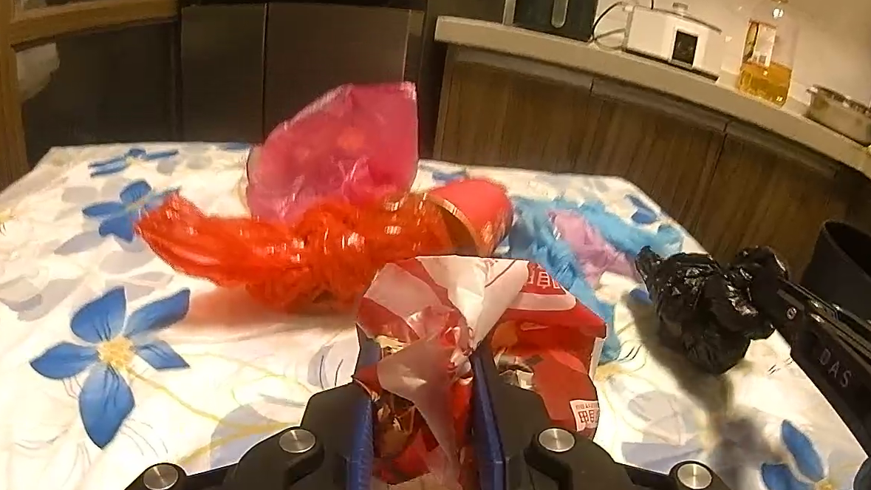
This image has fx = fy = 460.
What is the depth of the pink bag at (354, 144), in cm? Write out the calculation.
Physical size ≈ 11.2 cm
Opposite edges: (247, 172), (417, 128)
Size in the image = √((417 - 247)² + (172 - 128)²) = 176 px
Depth = focal length × physical size / size in the image = 460 × 11.2 / 176 = 29.3 cm
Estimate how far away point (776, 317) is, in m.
0.17
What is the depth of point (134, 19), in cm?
90.7
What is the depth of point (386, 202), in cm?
23.4
